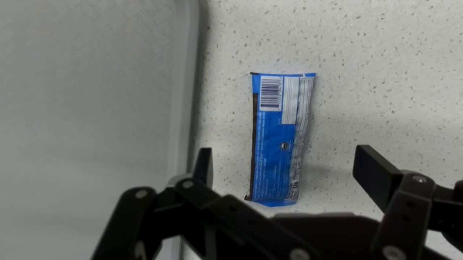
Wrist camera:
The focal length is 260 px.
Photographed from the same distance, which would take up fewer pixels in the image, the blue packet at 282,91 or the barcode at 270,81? the barcode
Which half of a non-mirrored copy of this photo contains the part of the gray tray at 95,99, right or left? left
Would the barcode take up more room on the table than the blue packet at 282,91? no
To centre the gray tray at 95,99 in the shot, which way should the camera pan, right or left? left
